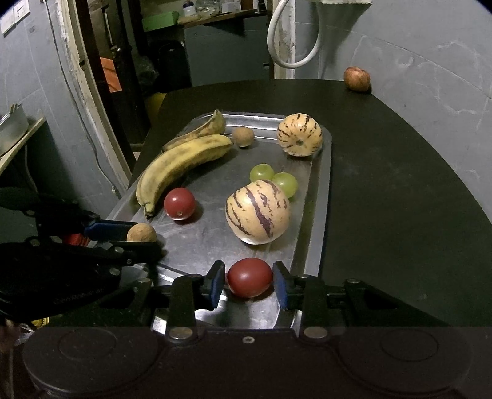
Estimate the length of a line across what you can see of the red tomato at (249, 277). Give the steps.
Actual size ≈ 2.6 cm
Edge pixels: (243, 258), (256, 296)
Apparent size = √((256 - 243)² + (296 - 258)²) = 40 px
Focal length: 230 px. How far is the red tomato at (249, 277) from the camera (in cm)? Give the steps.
Depth = focal length × actual size / apparent size = 230 × 2.6 / 40 = 14.9 cm
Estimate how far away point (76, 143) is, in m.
0.717
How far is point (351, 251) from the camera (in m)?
0.189
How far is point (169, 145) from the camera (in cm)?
25.3
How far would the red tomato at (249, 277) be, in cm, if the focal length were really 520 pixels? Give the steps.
Depth = focal length × actual size / apparent size = 520 × 2.6 / 40 = 33.8 cm
